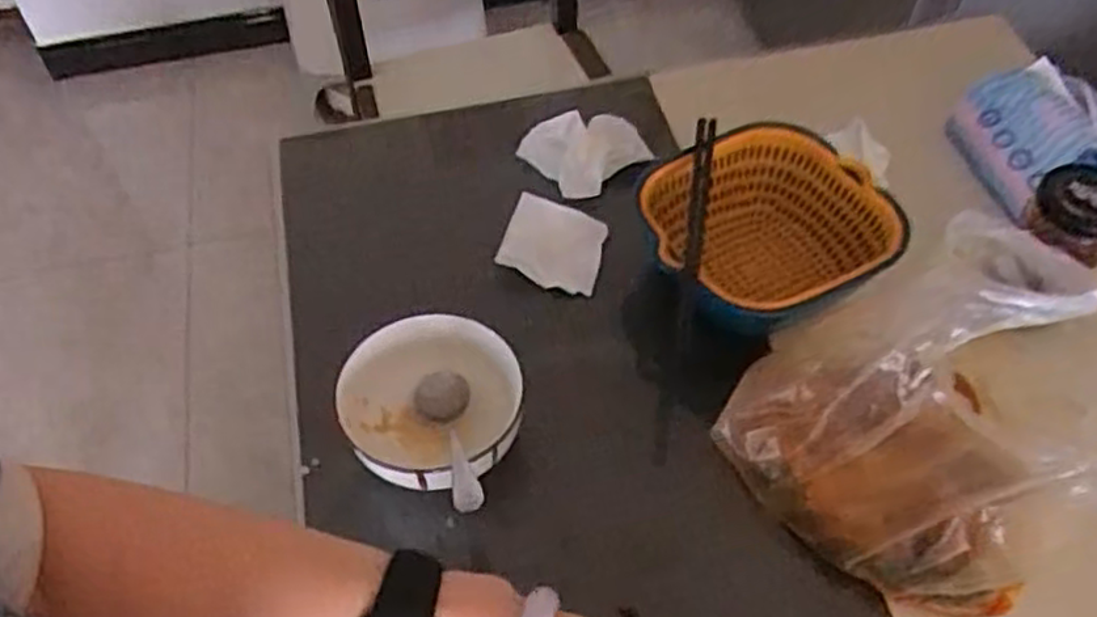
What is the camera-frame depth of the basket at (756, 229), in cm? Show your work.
Edge pixels: (665, 270), (859, 168)
True span parallel to the image plane ≈ 17.9 cm
Span in the image = √((859 − 665)² + (270 − 168)²) = 219 px
Focal length ≈ 870 px
Depth = focal length × true span / span in the image = 870 × 17.9 / 219 = 71.1 cm
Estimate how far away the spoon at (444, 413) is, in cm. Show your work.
Edge pixels: (439, 372), (457, 512)
True span parallel to the image plane ≈ 9.4 cm
Span in the image = √((457 − 439)² + (512 − 372)²) = 141 px
Depth = focal length × true span / span in the image = 870 × 9.4 / 141 = 58.0 cm
